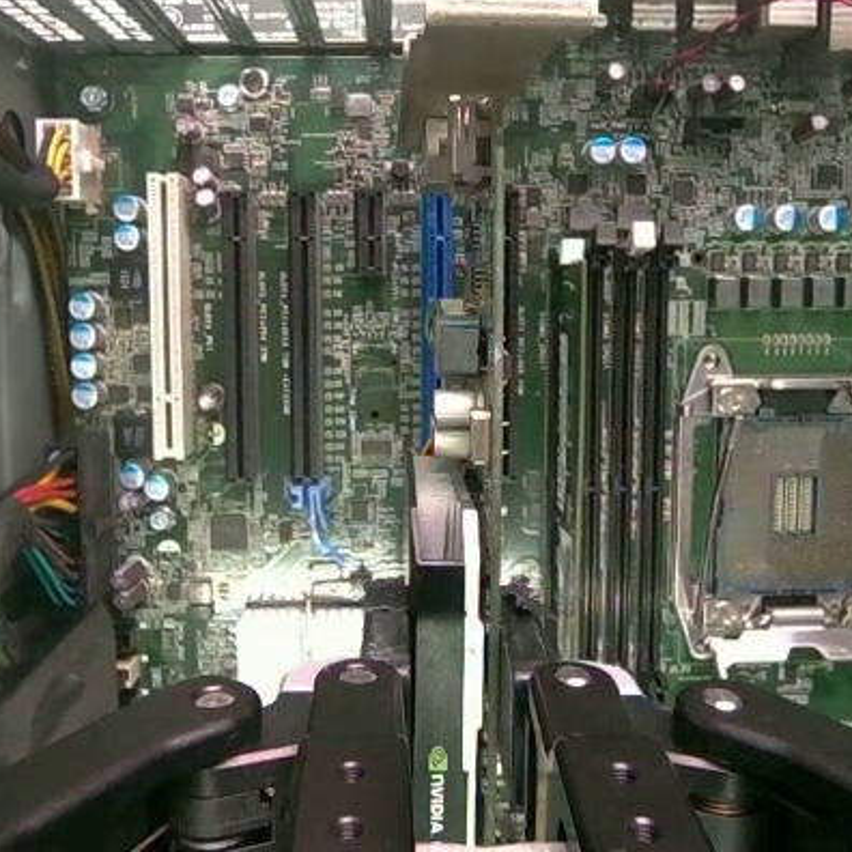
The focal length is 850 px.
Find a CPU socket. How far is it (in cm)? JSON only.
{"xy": [792, 463], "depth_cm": 27.1}
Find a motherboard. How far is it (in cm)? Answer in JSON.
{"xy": [730, 261], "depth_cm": 26.7}
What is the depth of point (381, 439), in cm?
26.9
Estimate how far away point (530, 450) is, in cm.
27.0
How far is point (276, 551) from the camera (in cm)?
27.1
